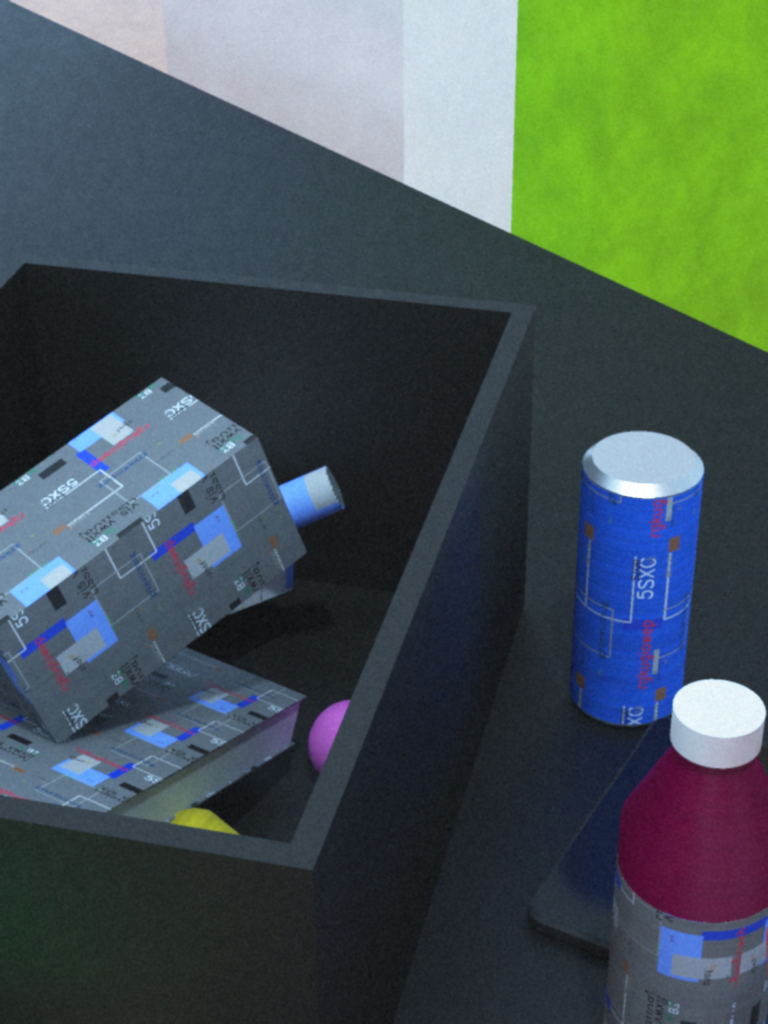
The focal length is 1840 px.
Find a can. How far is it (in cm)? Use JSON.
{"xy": [634, 576], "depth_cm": 81.0}
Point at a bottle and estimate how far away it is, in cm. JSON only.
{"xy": [695, 871], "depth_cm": 60.9}
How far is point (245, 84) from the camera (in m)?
1.871
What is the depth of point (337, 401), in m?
0.896
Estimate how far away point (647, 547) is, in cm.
80.2
